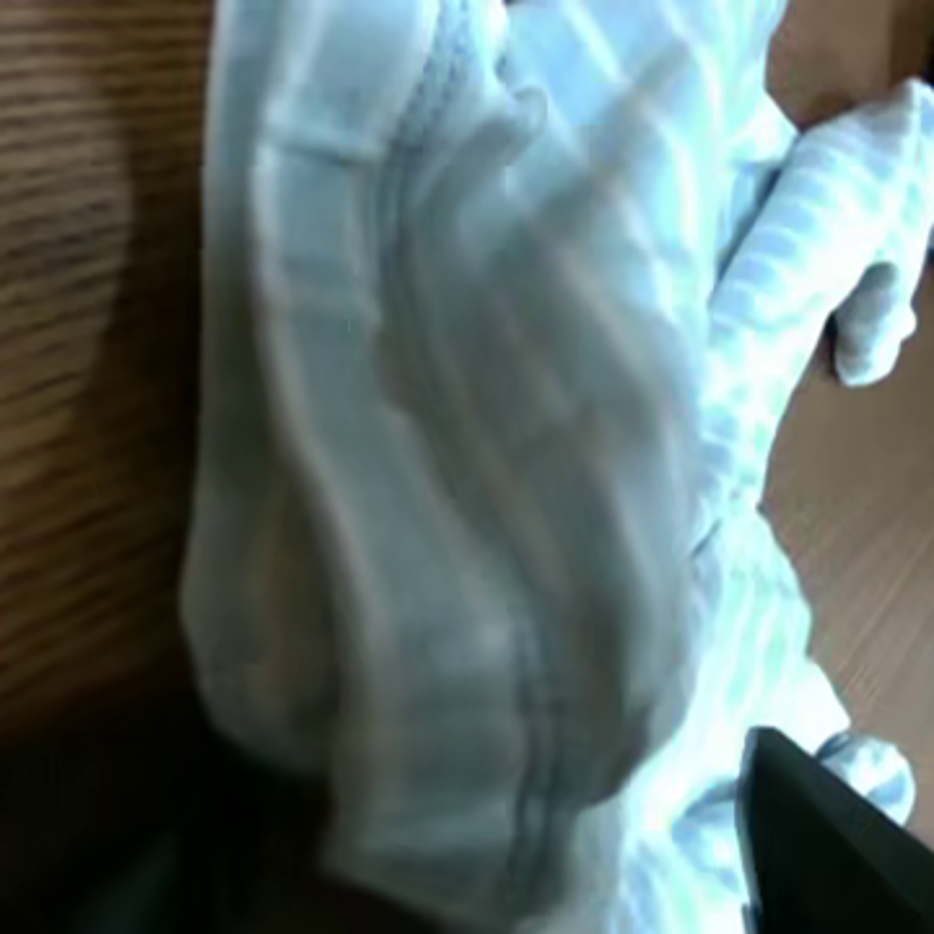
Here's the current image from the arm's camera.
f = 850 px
1. I'm the arm. In my wrist camera, how far is the striped cloth @ (538, 268) above or below where I'm pointing?
Moving 50 millimetres up aligns it.
2. Would moving the gripper 10 millimetres in its pointing direction leave it still before the striped cloth @ (538, 268)? (yes/no)
yes
3. side-to-side offset of the striped cloth @ (538, 268) from fingertips
I'd say 4 millimetres to the right.
